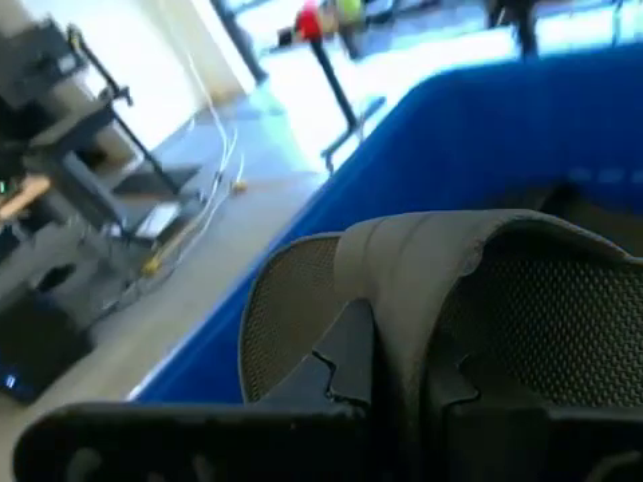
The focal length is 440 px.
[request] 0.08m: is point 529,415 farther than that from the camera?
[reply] No.
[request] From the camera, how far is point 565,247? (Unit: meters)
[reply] 0.11m.
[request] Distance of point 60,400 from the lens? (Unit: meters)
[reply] 2.30m.
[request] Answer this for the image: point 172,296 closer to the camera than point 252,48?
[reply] Yes.
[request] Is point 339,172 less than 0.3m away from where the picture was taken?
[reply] No.
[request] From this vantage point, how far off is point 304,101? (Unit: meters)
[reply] 4.27m.
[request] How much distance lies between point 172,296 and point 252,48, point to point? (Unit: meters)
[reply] 3.30m.
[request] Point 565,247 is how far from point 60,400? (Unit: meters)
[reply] 2.75m.
